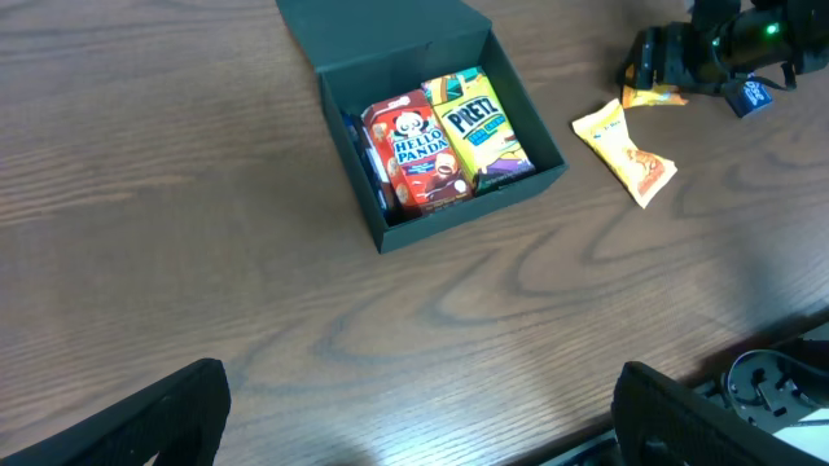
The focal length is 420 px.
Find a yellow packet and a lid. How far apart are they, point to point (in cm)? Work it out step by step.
Yellow packet: pixel (643, 170), depth ≈ 49.6 cm
Lid: pixel (352, 30), depth ≈ 45.3 cm
Gap in the image plane ≈ 36.7 cm
Depth gap = 49.6 - 45.3 = 4.3 cm
Distance = √(gap in the image plane² + depth gap²) = √(36.7² + 4.3²) = 37.0 cm
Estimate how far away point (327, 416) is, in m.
0.398
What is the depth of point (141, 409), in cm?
6.9
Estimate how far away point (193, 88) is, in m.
0.481
